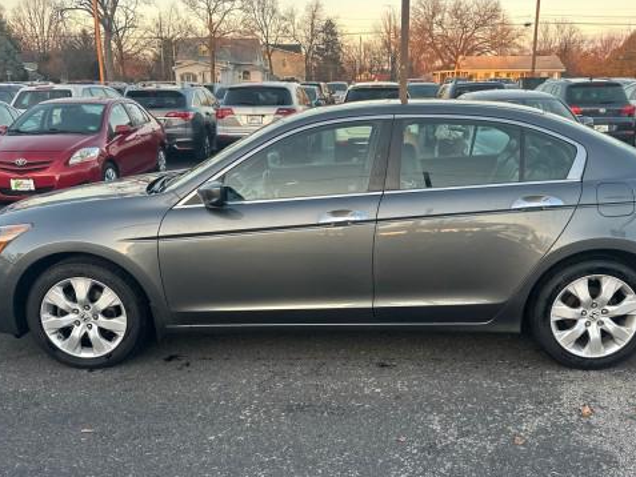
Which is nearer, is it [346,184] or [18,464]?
[18,464]

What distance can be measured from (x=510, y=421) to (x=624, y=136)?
460 inches

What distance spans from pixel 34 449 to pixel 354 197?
211cm

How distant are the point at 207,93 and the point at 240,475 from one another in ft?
49.0

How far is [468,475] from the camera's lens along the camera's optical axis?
109 inches

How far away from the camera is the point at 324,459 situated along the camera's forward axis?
2.94m

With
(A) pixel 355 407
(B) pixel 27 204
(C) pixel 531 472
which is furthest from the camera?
(B) pixel 27 204

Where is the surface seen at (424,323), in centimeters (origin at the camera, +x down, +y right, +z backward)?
(51, 64, -378)

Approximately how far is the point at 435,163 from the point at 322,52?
78845 millimetres

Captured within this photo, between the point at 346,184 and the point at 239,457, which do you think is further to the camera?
the point at 346,184

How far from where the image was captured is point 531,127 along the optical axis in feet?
12.2

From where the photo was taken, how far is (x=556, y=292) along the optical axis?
3688 millimetres

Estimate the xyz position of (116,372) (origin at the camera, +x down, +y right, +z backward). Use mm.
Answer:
(825, -1235, -3932)

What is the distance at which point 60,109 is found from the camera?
9.85 metres

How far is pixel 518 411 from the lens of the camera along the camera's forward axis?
331 cm

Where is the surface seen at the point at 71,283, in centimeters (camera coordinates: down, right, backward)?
(27, -150, -393)

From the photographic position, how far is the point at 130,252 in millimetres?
3785

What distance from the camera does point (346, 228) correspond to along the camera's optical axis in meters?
3.65

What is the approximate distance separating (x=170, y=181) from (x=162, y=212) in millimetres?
431

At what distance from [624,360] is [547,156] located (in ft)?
4.43

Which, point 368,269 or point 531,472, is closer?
point 531,472

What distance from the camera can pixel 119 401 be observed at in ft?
11.7

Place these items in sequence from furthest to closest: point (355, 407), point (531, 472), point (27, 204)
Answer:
point (27, 204)
point (355, 407)
point (531, 472)
